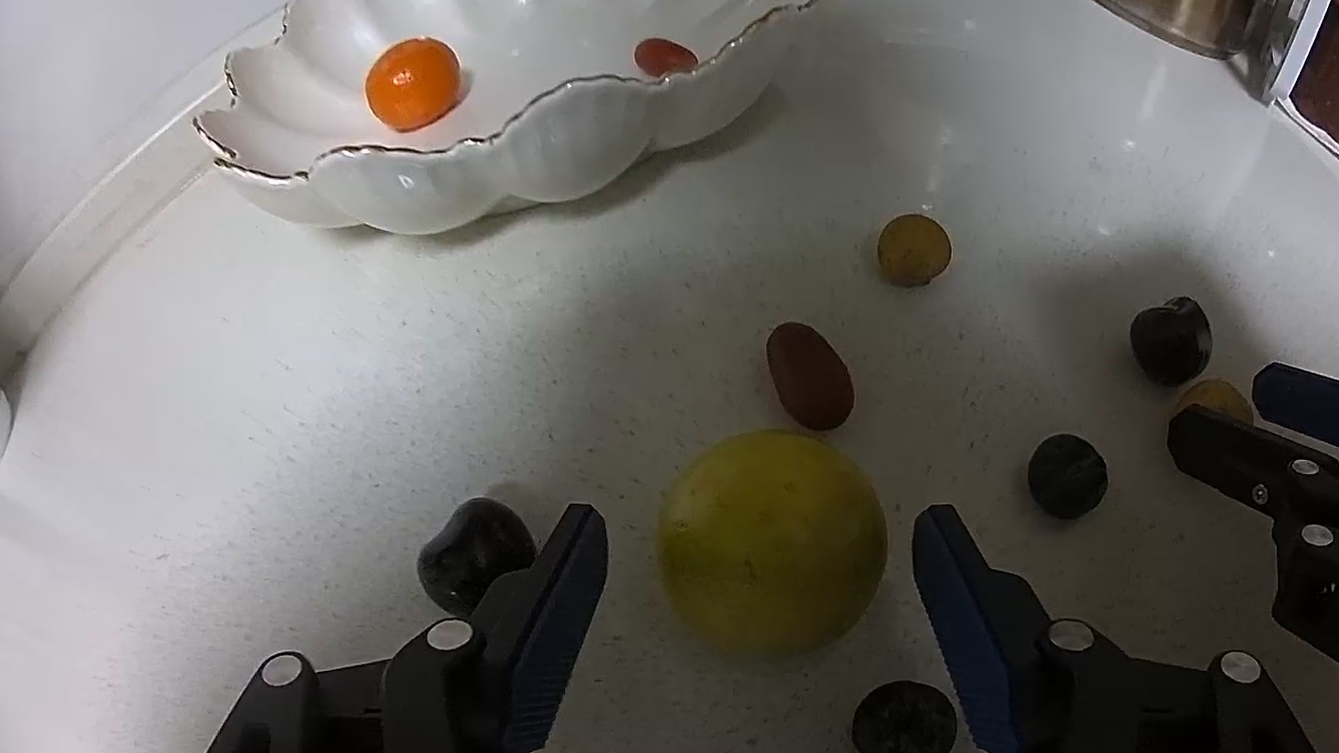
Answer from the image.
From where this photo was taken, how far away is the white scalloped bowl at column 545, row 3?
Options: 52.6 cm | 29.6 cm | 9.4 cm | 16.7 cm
29.6 cm
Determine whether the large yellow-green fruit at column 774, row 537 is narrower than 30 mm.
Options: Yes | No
No
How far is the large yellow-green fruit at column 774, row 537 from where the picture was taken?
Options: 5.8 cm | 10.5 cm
10.5 cm
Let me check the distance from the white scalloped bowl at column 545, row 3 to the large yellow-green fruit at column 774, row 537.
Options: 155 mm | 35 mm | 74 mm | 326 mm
326 mm
